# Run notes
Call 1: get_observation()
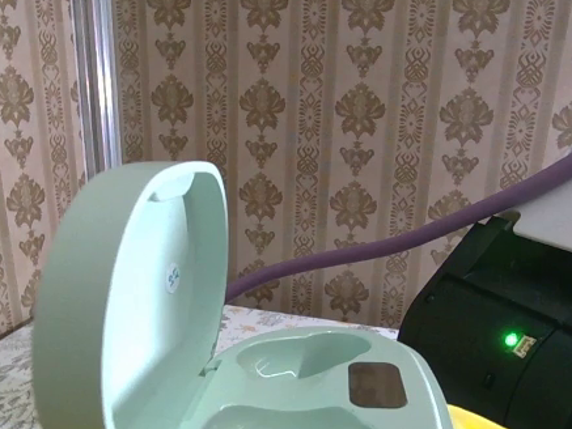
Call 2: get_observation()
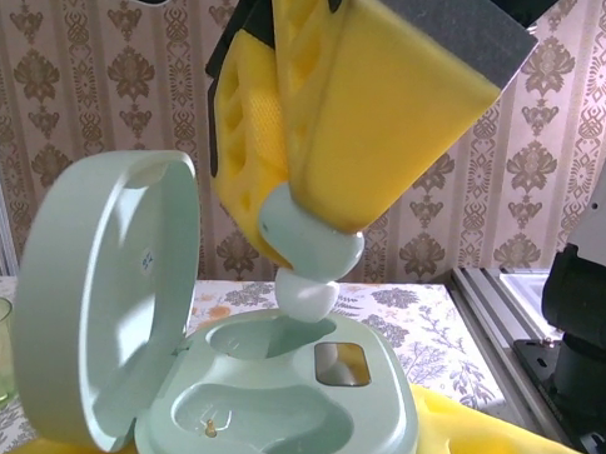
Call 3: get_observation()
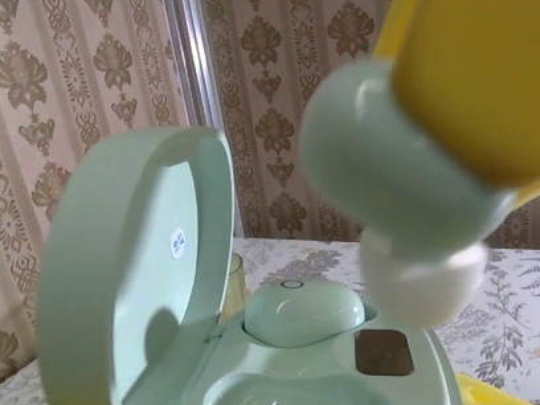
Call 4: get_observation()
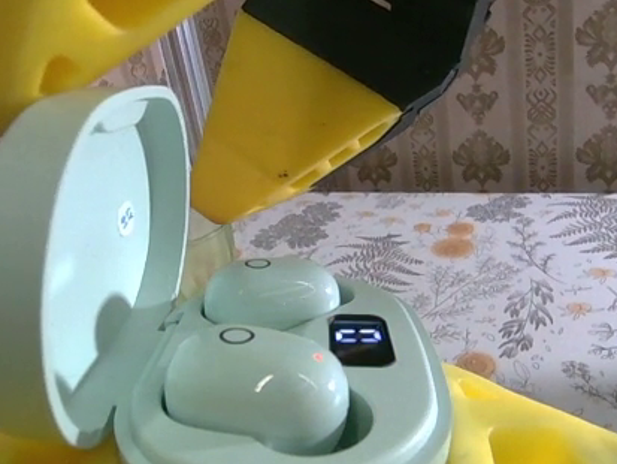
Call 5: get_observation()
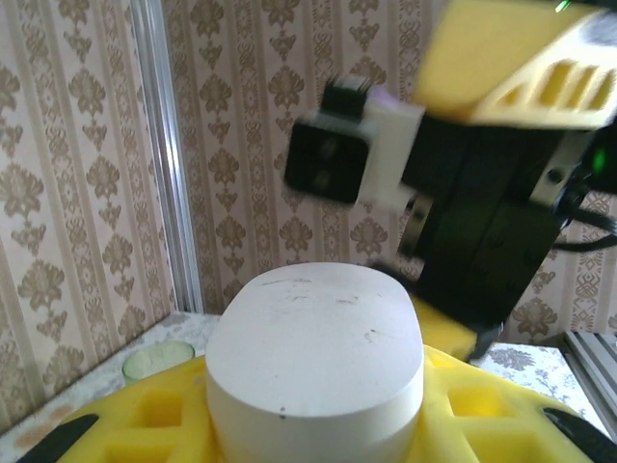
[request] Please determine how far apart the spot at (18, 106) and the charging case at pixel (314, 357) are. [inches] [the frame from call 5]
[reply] The direct distance between the spot at (18, 106) and the charging case at pixel (314, 357) works out to 24.2in.
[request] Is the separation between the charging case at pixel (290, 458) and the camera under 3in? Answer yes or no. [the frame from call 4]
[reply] yes
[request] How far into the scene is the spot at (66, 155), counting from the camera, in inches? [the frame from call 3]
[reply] The camera is separated from the spot at (66, 155) by 25.4in.
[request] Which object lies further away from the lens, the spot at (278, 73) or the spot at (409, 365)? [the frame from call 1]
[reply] As for the spot at (278, 73) and the spot at (409, 365), the farther away is the spot at (278, 73).
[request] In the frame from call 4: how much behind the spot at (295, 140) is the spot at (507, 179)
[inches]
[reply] Subtracting the depth of the spot at (295, 140) from that of the spot at (507, 179) gives 22.2in.
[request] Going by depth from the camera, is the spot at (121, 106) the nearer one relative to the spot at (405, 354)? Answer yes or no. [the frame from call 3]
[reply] no
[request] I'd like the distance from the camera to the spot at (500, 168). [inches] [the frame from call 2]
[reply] The range from the camera to the spot at (500, 168) is 27.8in.
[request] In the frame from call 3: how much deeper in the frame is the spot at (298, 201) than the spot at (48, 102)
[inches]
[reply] The offset in depth of the spot at (298, 201) relative to the spot at (48, 102) is 8.5in.
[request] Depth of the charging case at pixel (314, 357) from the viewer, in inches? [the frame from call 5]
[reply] The charging case at pixel (314, 357) has a depth from the camera of 2.4in.
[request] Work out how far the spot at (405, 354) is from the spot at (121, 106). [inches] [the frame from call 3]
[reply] Measured in 3D, the distance from the spot at (405, 354) to the spot at (121, 106) is 27.5in.
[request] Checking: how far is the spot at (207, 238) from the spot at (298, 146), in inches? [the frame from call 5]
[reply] Taking depth into account, the spot at (207, 238) and the spot at (298, 146) are 25.4in apart.
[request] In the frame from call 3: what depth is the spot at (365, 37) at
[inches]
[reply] The distance between the lens and the spot at (365, 37) is 27.5in.
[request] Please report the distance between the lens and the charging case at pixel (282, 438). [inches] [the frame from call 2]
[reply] The charging case at pixel (282, 438) lies at roughly 2.6in from the camera.
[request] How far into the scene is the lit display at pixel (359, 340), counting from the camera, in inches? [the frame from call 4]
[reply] From the look of it, the lit display at pixel (359, 340) is 3.2in from the camera.
